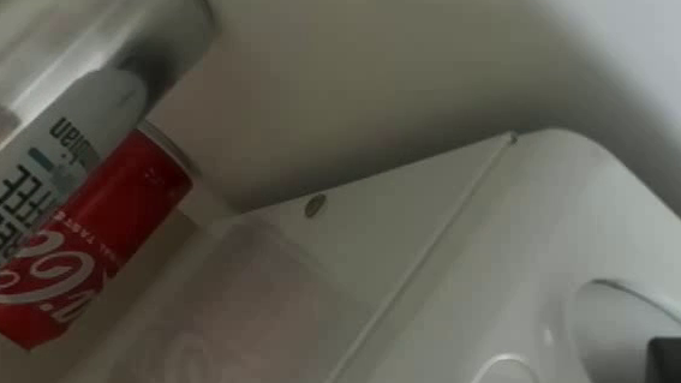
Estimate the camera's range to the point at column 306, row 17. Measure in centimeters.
25.4 centimeters
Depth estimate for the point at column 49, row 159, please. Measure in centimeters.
26.7 centimeters
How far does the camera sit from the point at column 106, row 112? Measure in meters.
0.274 meters
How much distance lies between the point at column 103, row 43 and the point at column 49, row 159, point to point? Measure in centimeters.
3.5 centimeters
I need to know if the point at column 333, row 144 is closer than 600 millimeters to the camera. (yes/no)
yes
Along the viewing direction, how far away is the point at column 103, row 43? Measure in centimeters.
26.8 centimeters
